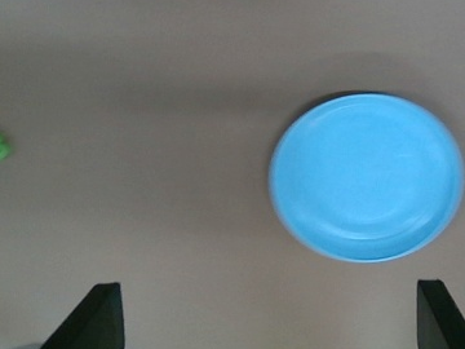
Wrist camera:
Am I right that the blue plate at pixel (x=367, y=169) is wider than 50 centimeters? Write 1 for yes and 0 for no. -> 0
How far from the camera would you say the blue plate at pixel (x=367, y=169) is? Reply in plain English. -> Somewhere near 54.3 centimeters.
